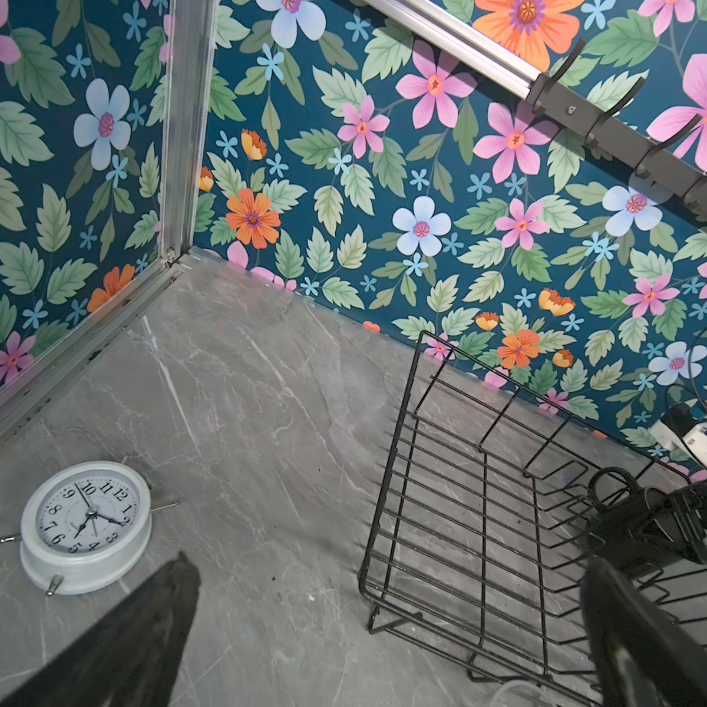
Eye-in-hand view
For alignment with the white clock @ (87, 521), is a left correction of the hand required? yes
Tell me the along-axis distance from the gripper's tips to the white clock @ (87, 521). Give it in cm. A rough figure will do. around 16 centimeters
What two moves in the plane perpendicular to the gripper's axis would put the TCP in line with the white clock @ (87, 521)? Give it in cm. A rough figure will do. left: 23 centimeters and down: 16 centimeters
